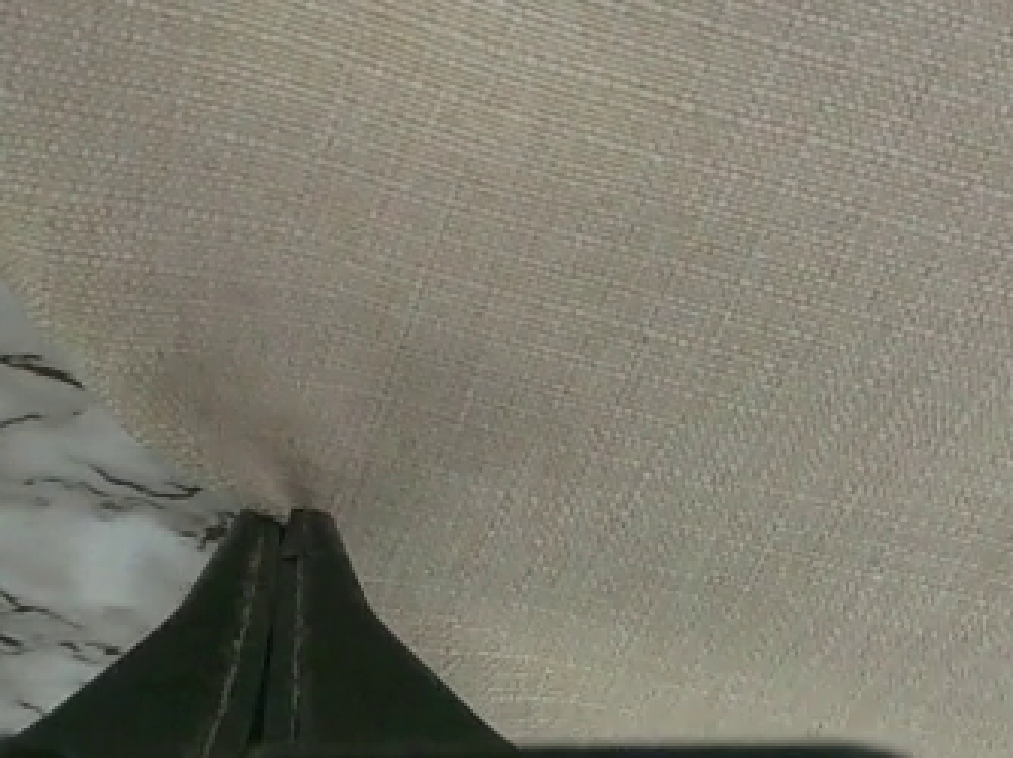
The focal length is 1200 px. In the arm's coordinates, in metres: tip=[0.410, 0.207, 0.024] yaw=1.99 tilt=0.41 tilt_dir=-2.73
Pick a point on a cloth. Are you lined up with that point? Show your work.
Cloth: pixel (653, 134)
Where the gripper would land: (288, 519)
Error right in the image: about 0.041 m
Error up in the image: about 0.051 m
Image right, in the arm's axes = (cos(yaw), sin(yaw)) = (cos(1.99), sin(1.99)) = (-0.407, 0.913)
Image up, in the arm's axes = (-sin(yaw), cos(yaw)) = (-0.913, -0.407)
Move = error right * image right + error up * image up = 0.041 * (-0.407, 0.913) + 0.051 * (-0.913, -0.407) = (-0.063, 0.017) m
Goal = tip + move = (0.410, 0.207) + (-0.063, 0.017) = (0.347, 0.224) m
Length of the move = sqrt((-0.063)^2 + 0.017^2) = 0.065 m
Lined up (within 0.02 m)? 0.065 >= 0.02, so no
